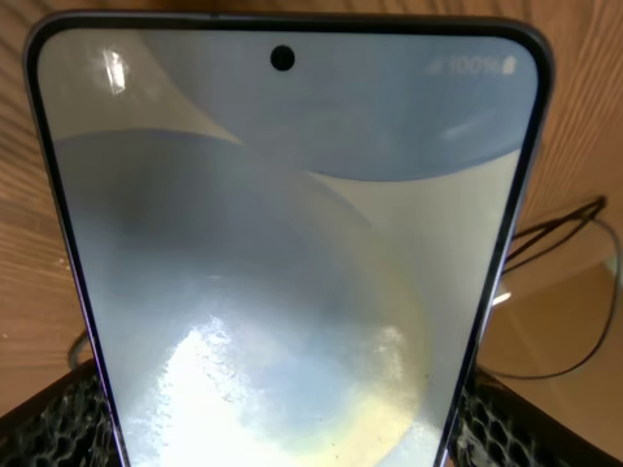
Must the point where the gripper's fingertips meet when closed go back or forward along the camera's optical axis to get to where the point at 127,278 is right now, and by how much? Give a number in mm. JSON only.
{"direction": "back", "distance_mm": 22}

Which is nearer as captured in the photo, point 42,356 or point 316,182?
point 316,182

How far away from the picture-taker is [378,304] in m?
0.079

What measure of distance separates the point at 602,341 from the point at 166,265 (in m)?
1.025

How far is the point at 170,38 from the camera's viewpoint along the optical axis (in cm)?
5.7

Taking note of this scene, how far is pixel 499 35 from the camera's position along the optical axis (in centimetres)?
5.9

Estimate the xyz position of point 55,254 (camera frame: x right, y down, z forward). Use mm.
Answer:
(-97, 8, 154)

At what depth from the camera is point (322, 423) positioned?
0.304 ft

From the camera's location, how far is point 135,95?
0.060 meters

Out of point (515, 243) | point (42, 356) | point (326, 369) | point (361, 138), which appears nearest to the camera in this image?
point (361, 138)

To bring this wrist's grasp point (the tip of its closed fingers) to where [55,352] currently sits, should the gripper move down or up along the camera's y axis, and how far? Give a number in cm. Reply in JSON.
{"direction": "down", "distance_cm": 3.4}

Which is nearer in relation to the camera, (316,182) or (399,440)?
(316,182)

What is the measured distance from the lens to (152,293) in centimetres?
7.5

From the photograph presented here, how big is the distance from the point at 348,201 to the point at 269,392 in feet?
0.149

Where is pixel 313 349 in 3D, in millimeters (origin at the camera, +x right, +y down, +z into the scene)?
(0, 23, 83)

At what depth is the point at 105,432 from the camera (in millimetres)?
86

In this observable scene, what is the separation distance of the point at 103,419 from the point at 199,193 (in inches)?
2.13

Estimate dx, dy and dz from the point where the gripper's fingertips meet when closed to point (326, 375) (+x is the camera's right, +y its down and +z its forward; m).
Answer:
(0.009, -0.005, -0.009)

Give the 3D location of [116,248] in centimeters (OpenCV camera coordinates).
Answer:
(-3.3, 0.3, 7.0)

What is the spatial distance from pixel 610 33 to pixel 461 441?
0.168 meters

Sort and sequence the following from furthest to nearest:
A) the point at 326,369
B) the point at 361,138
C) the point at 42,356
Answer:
the point at 42,356 > the point at 326,369 > the point at 361,138

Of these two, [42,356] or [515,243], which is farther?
[515,243]

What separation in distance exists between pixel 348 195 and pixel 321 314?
0.024 metres

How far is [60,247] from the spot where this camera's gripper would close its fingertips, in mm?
108

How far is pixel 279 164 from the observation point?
0.066m

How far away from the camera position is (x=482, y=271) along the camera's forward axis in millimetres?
76
